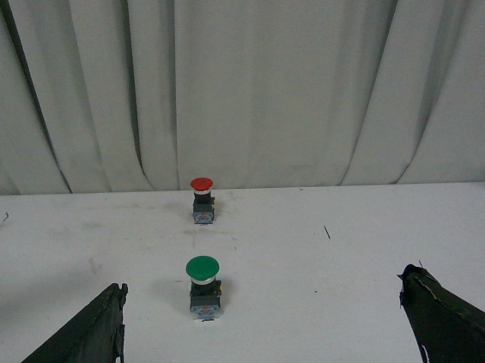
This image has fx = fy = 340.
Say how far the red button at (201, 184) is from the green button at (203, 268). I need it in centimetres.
Estimated: 22cm.
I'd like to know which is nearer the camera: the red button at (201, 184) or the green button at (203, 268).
Going with the green button.
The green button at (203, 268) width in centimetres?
Just about 4cm.
